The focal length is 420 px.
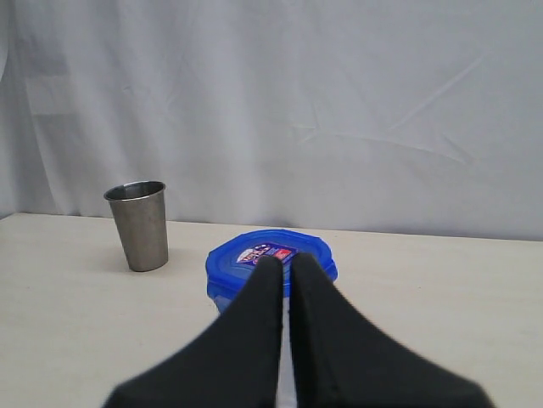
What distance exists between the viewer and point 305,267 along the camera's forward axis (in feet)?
0.34

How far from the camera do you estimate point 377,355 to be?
6.6 centimetres

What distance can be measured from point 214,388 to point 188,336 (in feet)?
0.98

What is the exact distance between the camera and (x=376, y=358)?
2.55 inches

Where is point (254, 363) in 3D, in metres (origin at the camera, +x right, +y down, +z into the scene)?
(-0.002, 0.027, 0.063)

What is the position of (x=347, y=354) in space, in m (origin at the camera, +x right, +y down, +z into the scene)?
(0.012, 0.026, 0.066)

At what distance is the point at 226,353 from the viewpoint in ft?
0.22

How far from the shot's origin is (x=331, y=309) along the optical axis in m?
0.08

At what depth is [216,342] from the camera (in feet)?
0.23

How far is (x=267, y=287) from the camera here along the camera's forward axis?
9.4 centimetres

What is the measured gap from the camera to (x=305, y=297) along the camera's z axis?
8.8 cm

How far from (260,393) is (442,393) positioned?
23mm

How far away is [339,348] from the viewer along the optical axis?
0.07 m

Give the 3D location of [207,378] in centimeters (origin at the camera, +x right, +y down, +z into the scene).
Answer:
(-0.9, 2.6, 5.8)

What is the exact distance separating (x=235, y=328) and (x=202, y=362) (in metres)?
0.01
